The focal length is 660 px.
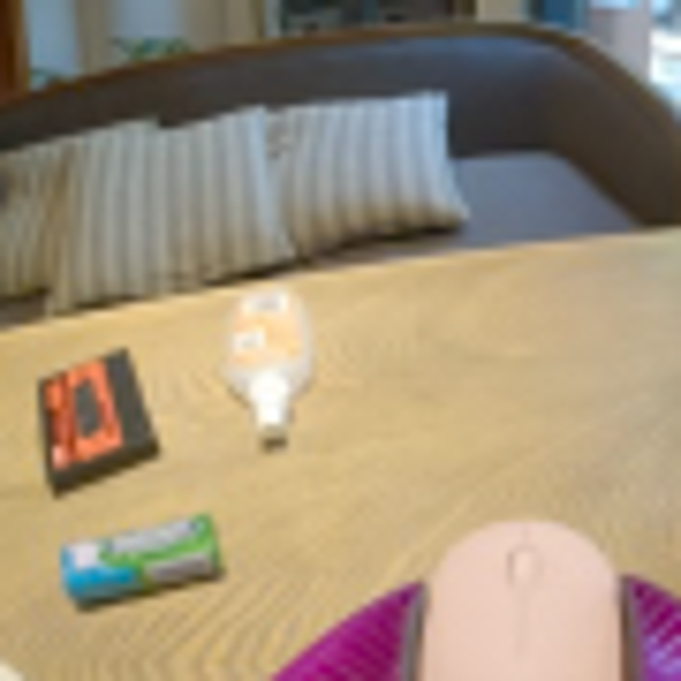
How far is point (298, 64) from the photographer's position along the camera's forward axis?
4.423 ft

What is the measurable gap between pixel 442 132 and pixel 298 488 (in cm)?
104.5

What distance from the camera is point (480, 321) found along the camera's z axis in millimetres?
475

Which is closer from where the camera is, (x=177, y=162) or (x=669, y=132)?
(x=669, y=132)

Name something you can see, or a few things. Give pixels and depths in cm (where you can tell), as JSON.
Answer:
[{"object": "small glass", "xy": [268, 374]}, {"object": "sofa", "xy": [510, 109], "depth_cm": 133.6}]

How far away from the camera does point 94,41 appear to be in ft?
8.07

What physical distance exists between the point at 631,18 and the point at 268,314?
1.76 meters

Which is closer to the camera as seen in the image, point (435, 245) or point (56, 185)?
point (435, 245)

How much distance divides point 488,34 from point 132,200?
83.2cm

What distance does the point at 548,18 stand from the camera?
2.00 metres

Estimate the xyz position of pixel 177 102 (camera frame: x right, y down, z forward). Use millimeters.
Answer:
(-385, -517, 1381)

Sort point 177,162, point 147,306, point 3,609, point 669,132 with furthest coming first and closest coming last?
point 177,162, point 669,132, point 147,306, point 3,609

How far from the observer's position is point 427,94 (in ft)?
4.39

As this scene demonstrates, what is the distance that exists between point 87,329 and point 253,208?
0.63m

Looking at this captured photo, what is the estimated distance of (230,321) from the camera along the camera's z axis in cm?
48.0

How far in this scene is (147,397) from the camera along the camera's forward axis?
0.45m

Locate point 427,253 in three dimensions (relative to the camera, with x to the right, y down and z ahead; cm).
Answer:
(13.4, -13.7, 103.3)

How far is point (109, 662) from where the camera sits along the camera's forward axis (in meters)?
0.27
